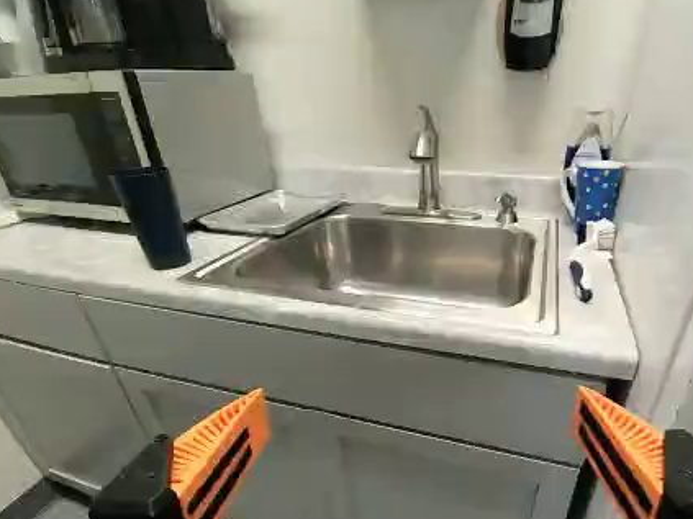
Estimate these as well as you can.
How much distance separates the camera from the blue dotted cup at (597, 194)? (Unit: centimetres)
Somewhere near 69.5 centimetres.
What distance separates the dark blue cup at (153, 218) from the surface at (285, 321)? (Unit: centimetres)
Best guess: 29.9 centimetres.
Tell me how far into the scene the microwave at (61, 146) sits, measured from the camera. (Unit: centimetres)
That's 95.3 centimetres.
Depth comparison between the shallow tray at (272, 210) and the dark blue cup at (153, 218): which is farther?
The shallow tray, by depth.
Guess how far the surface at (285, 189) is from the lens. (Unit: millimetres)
Approximately 1199 millimetres.
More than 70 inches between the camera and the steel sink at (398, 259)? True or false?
false
